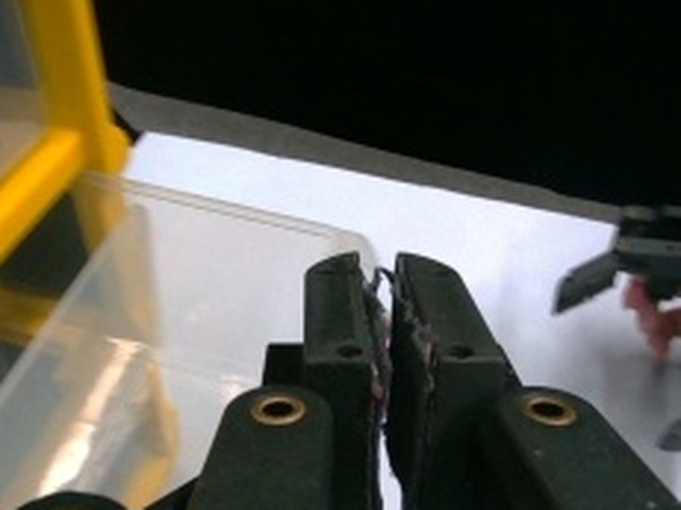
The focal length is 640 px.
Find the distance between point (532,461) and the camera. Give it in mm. 63 millimetres
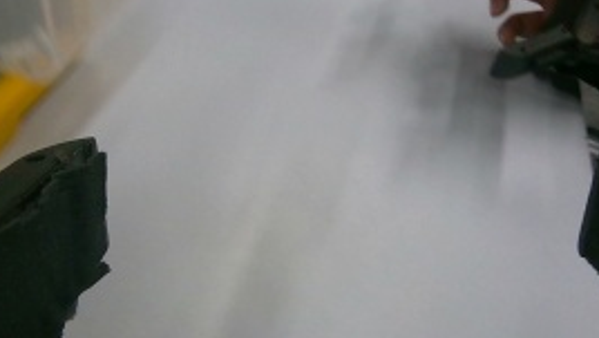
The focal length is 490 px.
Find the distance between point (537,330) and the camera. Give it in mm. 259 millimetres
